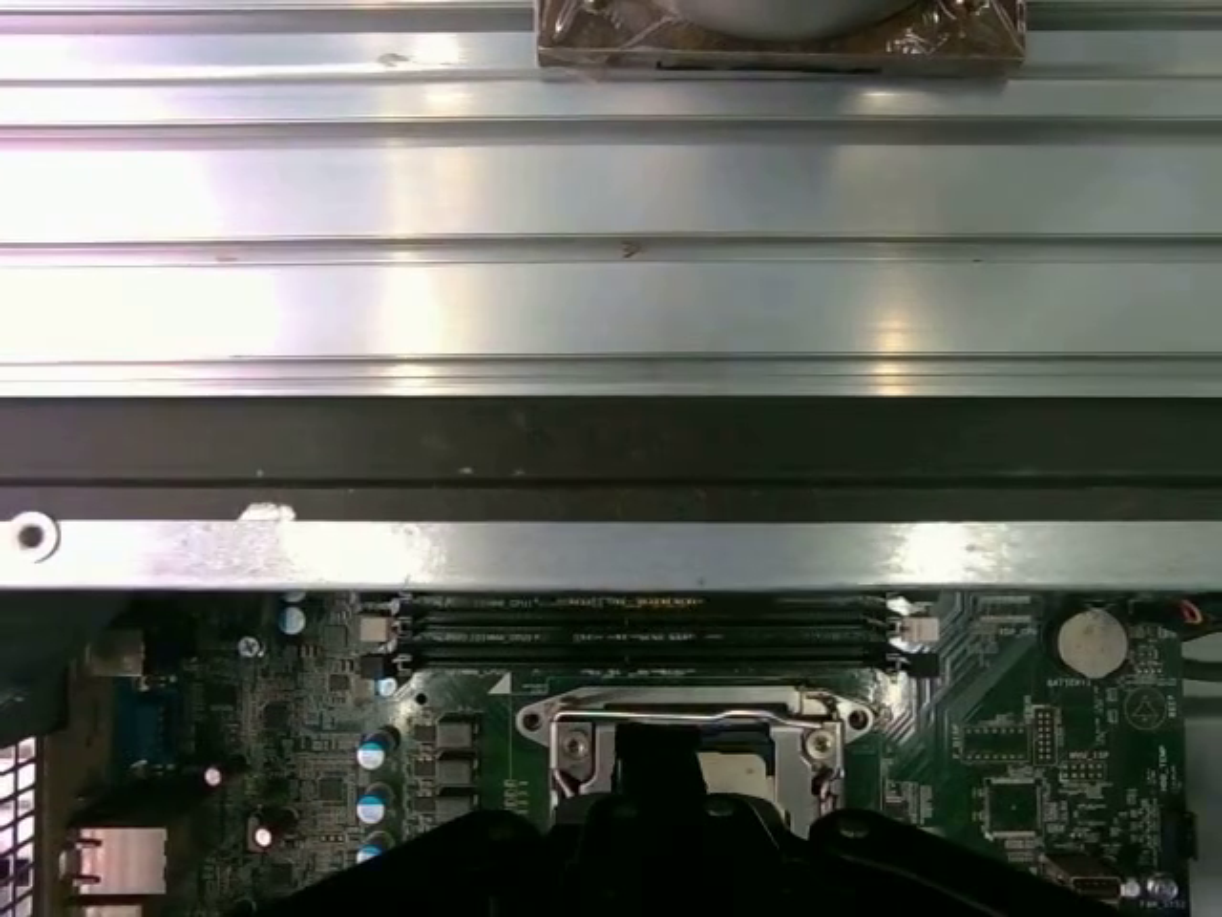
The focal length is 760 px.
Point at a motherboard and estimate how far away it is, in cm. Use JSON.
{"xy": [329, 726], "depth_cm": 21.8}
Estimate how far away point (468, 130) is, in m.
0.255
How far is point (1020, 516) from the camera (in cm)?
7.3
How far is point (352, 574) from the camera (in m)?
0.073
